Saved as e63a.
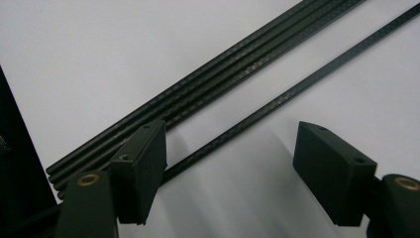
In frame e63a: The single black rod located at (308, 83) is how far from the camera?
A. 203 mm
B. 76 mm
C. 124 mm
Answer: C. 124 mm
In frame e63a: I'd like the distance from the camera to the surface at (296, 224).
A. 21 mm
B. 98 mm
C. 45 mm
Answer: B. 98 mm
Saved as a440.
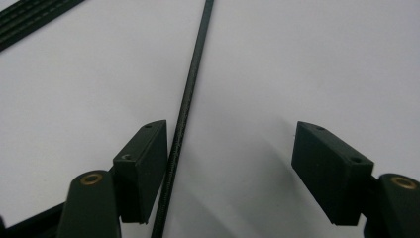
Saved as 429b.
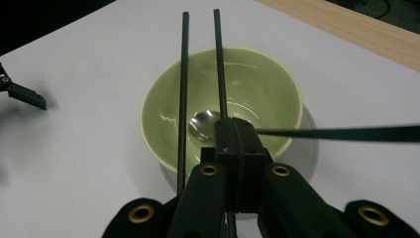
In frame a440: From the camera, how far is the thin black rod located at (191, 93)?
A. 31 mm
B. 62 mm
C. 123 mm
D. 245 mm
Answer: C. 123 mm
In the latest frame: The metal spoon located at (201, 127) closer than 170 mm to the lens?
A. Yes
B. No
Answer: B. No
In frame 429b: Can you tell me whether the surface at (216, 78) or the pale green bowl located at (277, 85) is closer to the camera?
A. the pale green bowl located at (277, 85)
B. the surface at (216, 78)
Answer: A. the pale green bowl located at (277, 85)
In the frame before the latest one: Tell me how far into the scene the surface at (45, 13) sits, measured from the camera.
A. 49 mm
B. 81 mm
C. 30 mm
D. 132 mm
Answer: D. 132 mm
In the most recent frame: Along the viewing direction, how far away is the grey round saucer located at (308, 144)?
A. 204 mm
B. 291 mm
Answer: A. 204 mm
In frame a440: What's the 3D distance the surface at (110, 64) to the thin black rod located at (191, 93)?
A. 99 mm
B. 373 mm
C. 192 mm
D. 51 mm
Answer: D. 51 mm
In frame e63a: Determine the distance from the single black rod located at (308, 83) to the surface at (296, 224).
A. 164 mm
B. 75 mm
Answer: B. 75 mm
